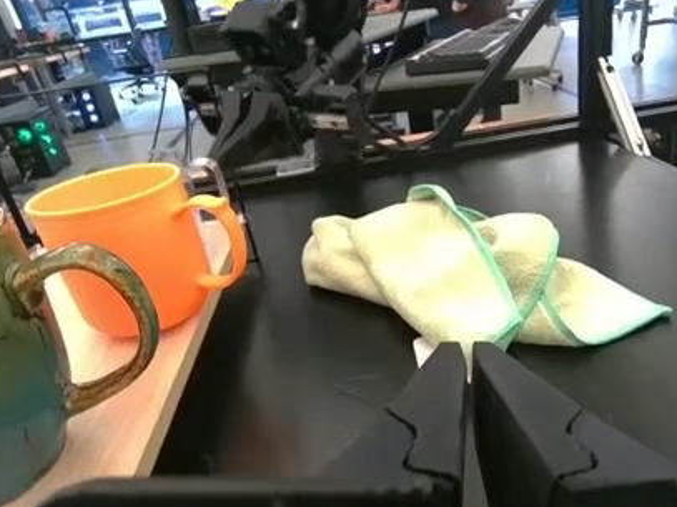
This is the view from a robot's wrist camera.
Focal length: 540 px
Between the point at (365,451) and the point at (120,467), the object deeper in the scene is the point at (120,467).
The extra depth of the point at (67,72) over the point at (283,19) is 429.3 cm.
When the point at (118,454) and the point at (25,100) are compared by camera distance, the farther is the point at (25,100).
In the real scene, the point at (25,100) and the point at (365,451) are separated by 509.0 cm, point to point.
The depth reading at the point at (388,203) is 61.2 cm.
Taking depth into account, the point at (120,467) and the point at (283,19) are 34.1 cm apart.
